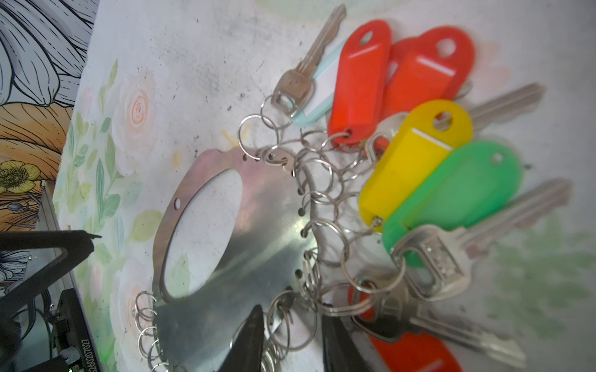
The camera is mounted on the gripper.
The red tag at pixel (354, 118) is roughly 21 mm across.
